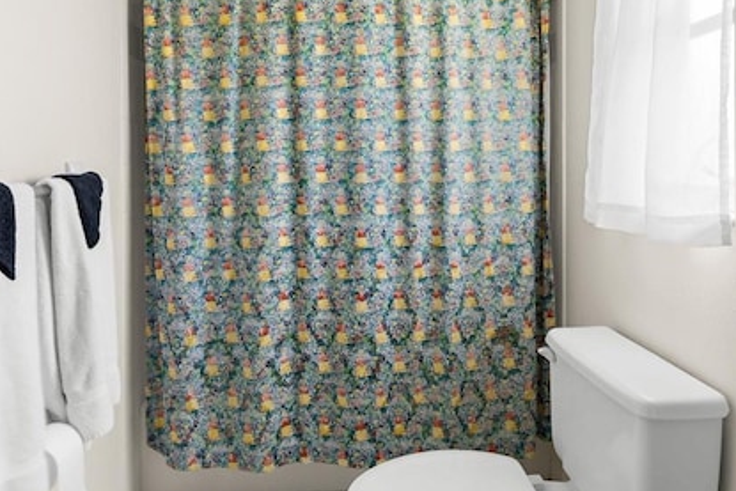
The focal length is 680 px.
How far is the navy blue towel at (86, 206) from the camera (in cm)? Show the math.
Opposite edges: (61, 173), (95, 247)
Actual span ≈ 16.4 cm
Span in pixels = √((95 − 61)² + (247 − 173)²) = 81 px
Depth = focal length × actual span / span in pixels = 680 × 16.4 / 81 = 137.7 cm
